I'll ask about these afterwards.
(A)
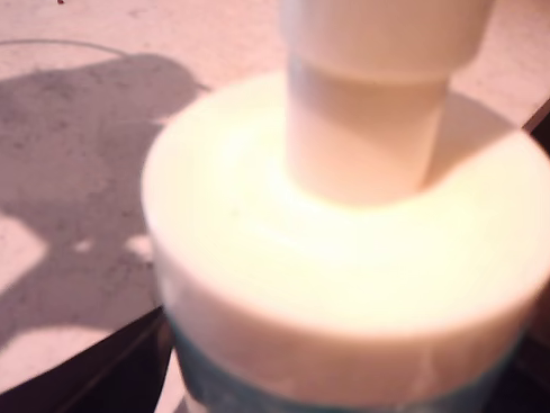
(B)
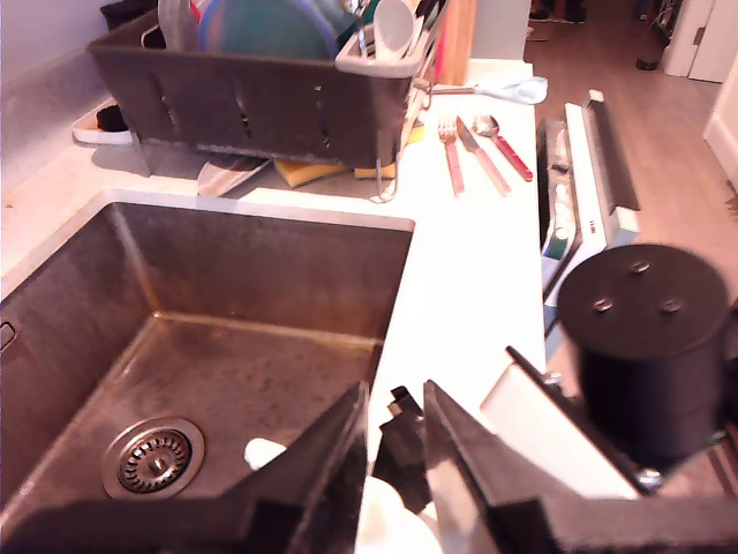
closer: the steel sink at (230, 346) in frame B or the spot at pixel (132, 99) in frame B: The spot at pixel (132, 99) in frame B
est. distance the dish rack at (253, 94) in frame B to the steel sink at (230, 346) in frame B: 0.350 m
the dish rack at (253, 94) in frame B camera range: 0.542 m
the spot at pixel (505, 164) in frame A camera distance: 0.070 m
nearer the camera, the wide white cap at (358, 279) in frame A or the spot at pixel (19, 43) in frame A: The wide white cap at (358, 279) in frame A
